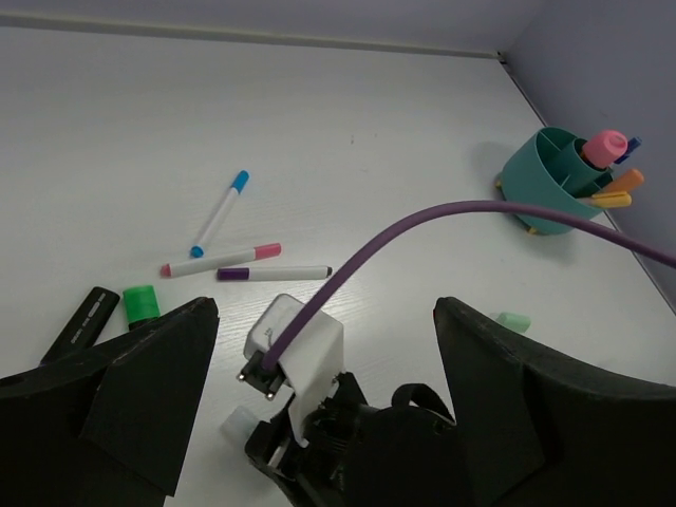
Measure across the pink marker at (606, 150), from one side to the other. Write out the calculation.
Real span ≈ 4.2 cm
Edge pixels: (595, 135), (614, 161)
Apparent span = √((614 - 595)² + (161 - 135)²) = 32 px
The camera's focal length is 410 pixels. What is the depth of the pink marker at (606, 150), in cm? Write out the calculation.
Depth = focal length × real span / apparent span = 410 × 4.2 / 32 = 53.8 cm
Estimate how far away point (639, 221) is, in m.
0.75
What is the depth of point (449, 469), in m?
0.16
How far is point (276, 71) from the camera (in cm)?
58.5
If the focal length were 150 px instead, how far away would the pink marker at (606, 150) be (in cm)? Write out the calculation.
Depth = focal length × real span / apparent span = 150 × 4.2 / 32 = 19.7 cm
